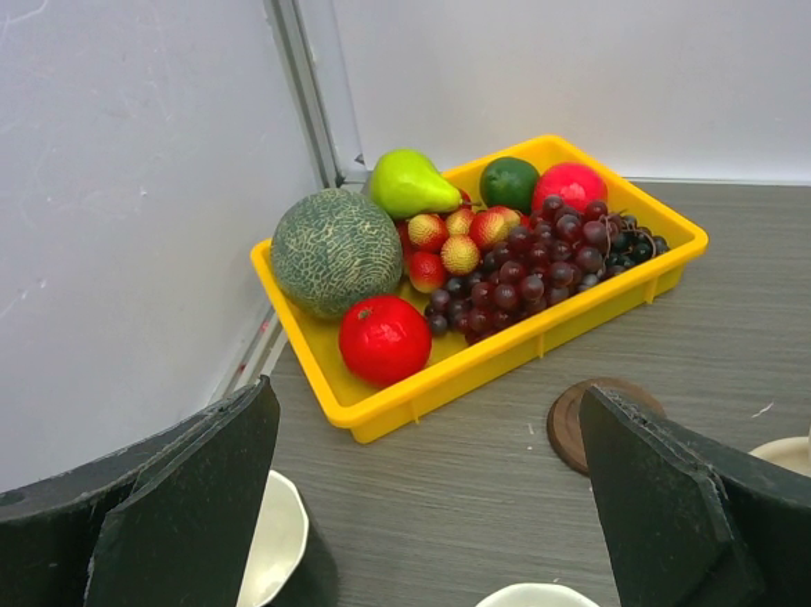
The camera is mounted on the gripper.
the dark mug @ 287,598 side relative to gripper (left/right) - Left.
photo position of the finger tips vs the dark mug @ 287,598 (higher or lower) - Higher.
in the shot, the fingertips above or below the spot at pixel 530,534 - Above.
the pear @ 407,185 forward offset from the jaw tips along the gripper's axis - 34.6 cm.
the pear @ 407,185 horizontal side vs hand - Left.
